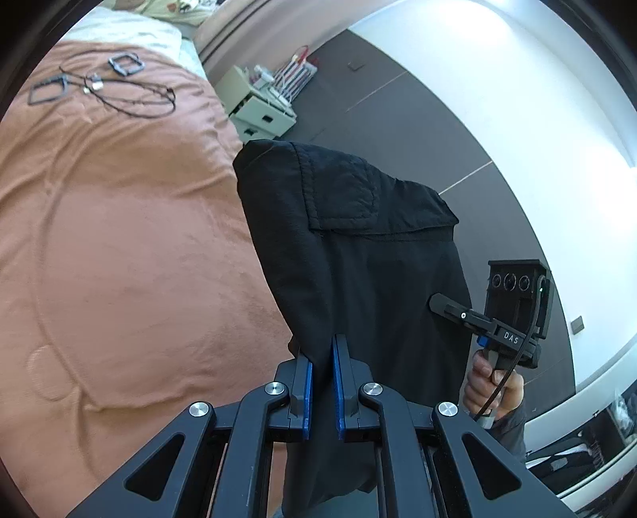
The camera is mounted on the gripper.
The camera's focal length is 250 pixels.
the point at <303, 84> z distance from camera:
118.0 cm.
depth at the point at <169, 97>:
32.3 cm.
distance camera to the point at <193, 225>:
30.6 cm.
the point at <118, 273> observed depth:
18.8 cm.
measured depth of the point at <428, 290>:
18.4 cm.
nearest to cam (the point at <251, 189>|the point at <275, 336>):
The point at <251, 189>.
